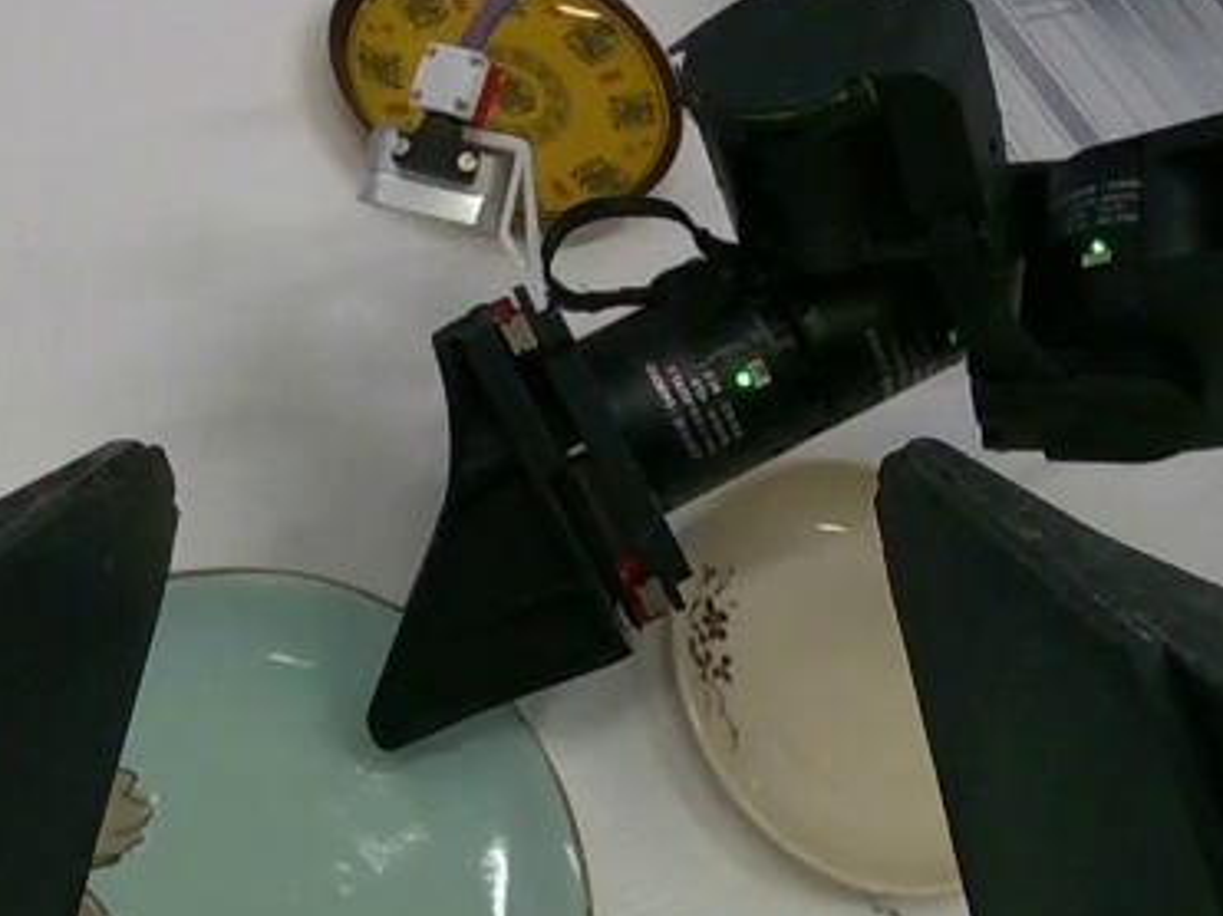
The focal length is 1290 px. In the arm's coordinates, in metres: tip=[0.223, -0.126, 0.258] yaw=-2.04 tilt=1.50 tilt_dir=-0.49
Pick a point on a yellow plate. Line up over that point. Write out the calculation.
Yellow plate: pixel (585, 93)
Spot straight below the gripper: (246, 883)
Offset right in the picture ≈ 0.098 m
Offset up in the picture ≈ 0.319 m
Picture right, in the arm's axes = (cos(yaw), sin(yaw)) = (cos(-2.04), sin(-2.04)) = (-0.452, -0.892)
Picture up, in the arm's axes = (-sin(yaw), cos(yaw)) = (0.892, -0.452)
Move = offset right × picture right + offset up × picture up = 0.098 × (-0.452, -0.892) + 0.319 × (0.892, -0.452) = (0.240, -0.232) m
Goal = tip + move = (0.223, -0.126) + (0.240, -0.232) = (0.463, -0.358) m
Distance to move = √(0.240² + (-0.232)²) = 0.334 m
Lined up already (within 0.02 m)? 0.334 ≥ 0.02, so no
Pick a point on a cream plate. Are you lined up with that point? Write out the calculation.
Cream plate: pixel (799, 696)
Spot straight below the gripper: (246, 883)
Offset right in the picture ≈ 0.176 m
Offset up in the picture ≈ 0.071 m
Picture right, in the arm's axes = (cos(yaw), sin(yaw)) = (cos(-2.04), sin(-2.04)) = (-0.452, -0.892)
Picture up, in the arm's axes = (-sin(yaw), cos(yaw)) = (0.892, -0.452)
Move = offset right × picture right + offset up × picture up = 0.176 × (-0.452, -0.892) + 0.071 × (0.892, -0.452) = (-0.016, -0.189) m
Goal = tip + move = (0.223, -0.126) + (-0.016, -0.189) = (0.207, -0.315) m
Distance to move = √((-0.016)² + (-0.189)²) = 0.190 m
Lined up (within 0.02 m)? 0.190 ≥ 0.02, so no
